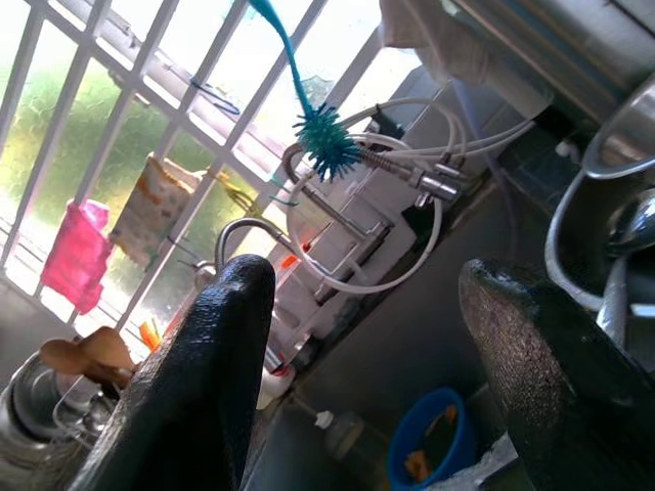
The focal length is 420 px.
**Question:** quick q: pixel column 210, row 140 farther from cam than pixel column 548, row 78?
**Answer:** yes

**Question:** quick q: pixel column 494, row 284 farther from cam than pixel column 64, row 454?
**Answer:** no

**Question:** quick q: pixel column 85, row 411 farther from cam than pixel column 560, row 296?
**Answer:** yes

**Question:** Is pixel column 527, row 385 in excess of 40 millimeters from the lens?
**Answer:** yes

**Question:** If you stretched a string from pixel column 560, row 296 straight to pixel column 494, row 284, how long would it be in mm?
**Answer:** The vector from pixel column 560, row 296 to pixel column 494, row 284 has a length of 13 millimeters.

